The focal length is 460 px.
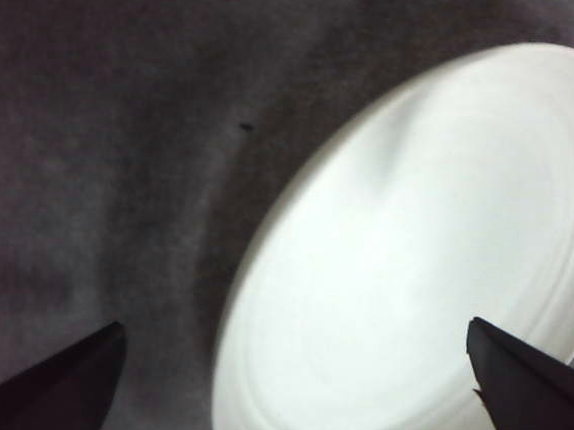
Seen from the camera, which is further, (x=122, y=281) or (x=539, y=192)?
(x=539, y=192)

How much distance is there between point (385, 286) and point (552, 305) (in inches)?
4.37

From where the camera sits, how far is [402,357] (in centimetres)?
20.7

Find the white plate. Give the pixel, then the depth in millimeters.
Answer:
(423, 272), 191 millimeters

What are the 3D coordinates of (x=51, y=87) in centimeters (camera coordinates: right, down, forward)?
(-5.4, -2.9, 11.0)

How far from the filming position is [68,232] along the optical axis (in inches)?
4.86

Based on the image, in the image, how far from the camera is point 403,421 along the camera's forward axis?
8.92 inches

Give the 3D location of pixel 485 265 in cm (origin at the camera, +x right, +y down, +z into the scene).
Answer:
(9.0, 2.3, 20.7)

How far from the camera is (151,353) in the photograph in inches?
5.86

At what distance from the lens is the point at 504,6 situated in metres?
0.157

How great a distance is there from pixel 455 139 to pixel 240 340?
105 mm

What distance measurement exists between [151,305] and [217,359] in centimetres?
3.3

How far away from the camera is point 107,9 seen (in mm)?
108

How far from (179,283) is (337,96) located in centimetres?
7.5

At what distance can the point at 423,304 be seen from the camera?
19.9cm

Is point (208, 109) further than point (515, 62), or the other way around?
point (515, 62)

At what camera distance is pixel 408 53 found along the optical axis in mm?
147

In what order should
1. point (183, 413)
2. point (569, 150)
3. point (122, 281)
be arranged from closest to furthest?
point (122, 281) → point (183, 413) → point (569, 150)
